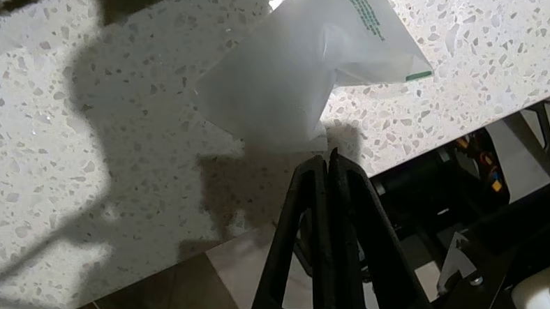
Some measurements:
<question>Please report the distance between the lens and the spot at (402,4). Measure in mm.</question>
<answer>Somewhere near 218 mm.</answer>
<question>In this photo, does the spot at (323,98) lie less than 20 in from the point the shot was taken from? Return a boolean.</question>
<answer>true</answer>
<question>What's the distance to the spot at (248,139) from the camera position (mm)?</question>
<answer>About 226 mm.</answer>
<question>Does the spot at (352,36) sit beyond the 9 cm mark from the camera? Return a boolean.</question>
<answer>true</answer>
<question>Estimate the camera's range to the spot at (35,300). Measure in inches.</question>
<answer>9.3 in.</answer>
